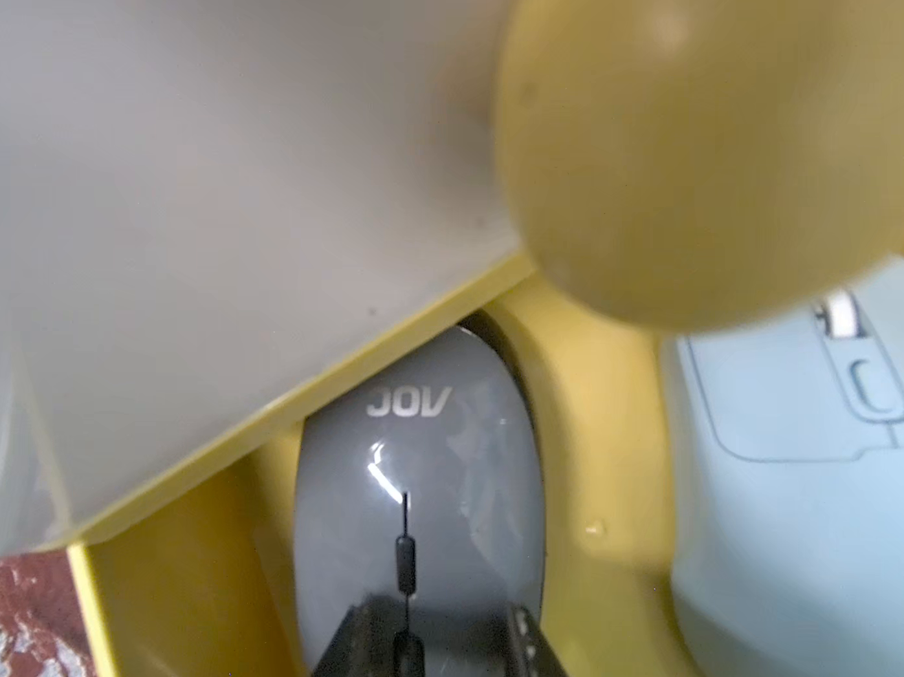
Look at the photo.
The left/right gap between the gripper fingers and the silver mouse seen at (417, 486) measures 5 millimetres to the left.
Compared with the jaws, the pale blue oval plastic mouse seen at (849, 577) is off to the right.
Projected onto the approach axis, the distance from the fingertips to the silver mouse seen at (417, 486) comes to 12 millimetres.
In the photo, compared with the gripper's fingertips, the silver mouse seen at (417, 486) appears higher.
